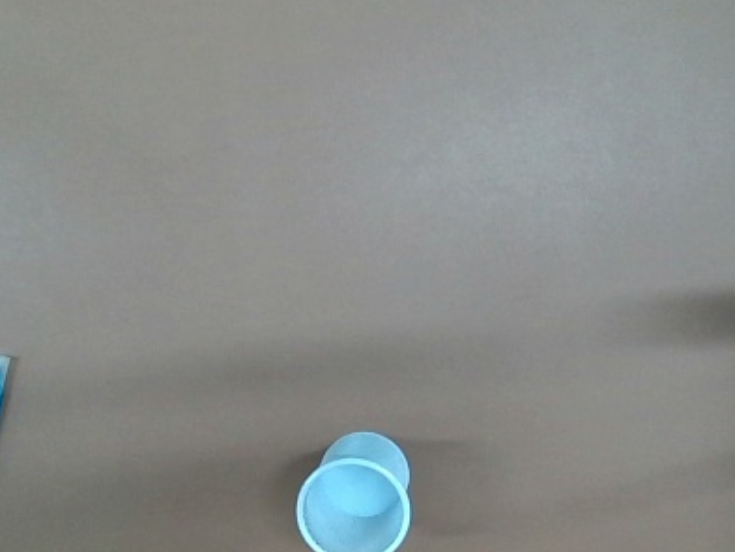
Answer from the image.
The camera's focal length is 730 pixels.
**I'd like the distance from the camera to the spot at (330, 57). Measure in cm.**
63.6 centimeters

**What depth would a depth sensor at the camera report for the spot at (530, 173), in cm?**
62.9 centimeters

**From this vantage point, how far off is the spot at (451, 66), in cm?**
62.9 centimeters

